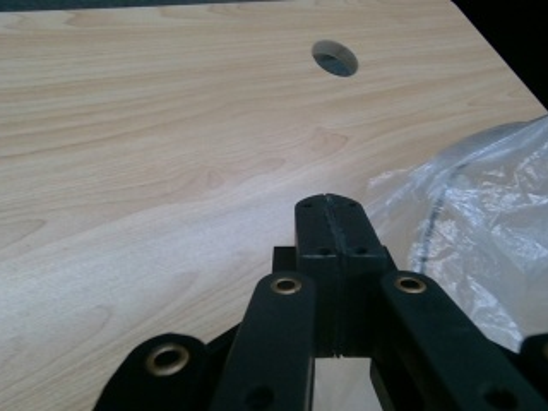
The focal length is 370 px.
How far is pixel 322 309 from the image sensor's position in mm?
85

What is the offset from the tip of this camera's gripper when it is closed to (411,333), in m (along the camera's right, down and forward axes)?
(0.009, 0.013, -0.053)

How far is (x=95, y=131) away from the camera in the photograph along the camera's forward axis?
0.26m

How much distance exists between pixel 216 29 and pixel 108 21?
0.290 ft

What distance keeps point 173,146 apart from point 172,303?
112 millimetres

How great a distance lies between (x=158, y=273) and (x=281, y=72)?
0.21 meters

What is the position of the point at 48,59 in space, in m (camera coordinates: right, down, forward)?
(-0.162, -0.105, 0.272)

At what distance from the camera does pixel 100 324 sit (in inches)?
7.99

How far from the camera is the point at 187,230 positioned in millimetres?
241

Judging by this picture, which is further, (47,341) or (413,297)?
(47,341)

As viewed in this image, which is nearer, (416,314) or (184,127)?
(416,314)

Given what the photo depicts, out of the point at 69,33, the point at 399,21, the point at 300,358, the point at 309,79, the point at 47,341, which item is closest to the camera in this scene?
the point at 300,358

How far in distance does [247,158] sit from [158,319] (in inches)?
5.08

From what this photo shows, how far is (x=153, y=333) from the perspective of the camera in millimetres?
208

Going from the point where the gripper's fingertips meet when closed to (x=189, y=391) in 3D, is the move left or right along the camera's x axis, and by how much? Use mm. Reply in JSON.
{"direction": "left", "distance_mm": 26}

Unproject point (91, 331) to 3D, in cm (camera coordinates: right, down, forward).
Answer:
(-9.7, 6.7, 20.1)

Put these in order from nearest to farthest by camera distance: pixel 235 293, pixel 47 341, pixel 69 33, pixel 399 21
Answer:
pixel 47 341 → pixel 235 293 → pixel 69 33 → pixel 399 21

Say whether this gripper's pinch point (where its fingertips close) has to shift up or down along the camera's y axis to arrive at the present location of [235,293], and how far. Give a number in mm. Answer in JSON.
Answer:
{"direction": "down", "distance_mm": 47}

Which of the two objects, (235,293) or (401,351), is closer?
(401,351)

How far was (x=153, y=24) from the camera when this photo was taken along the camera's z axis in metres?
0.32

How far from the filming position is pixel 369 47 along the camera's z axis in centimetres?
39.1

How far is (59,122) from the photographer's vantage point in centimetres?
25.1

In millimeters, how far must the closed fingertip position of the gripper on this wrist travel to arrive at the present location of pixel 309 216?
6

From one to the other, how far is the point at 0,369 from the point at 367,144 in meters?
0.29

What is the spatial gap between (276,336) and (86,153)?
230 mm

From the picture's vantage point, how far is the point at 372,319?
0.08 meters

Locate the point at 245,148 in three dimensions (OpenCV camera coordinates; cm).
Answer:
(-2.1, -4.4, 28.4)
